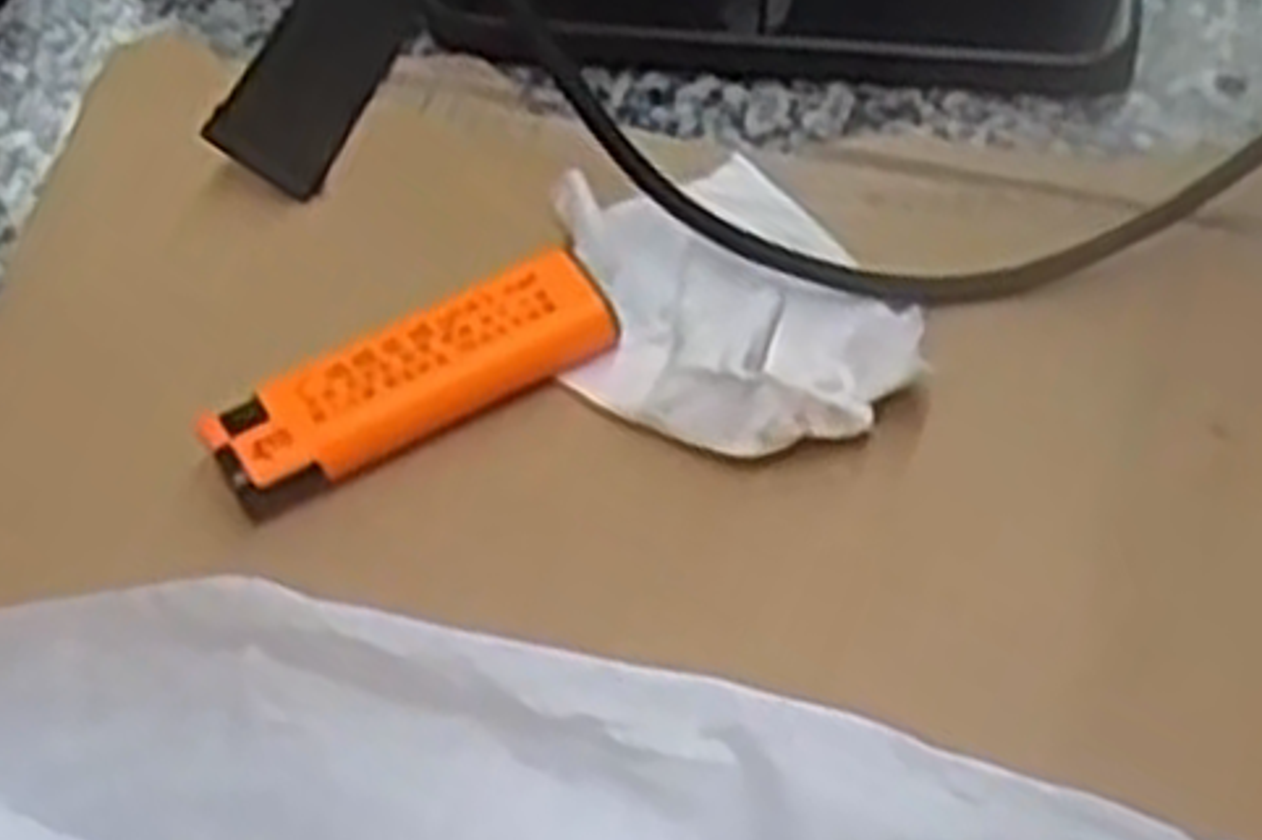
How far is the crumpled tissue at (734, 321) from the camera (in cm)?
39.2
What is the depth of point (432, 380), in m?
0.374
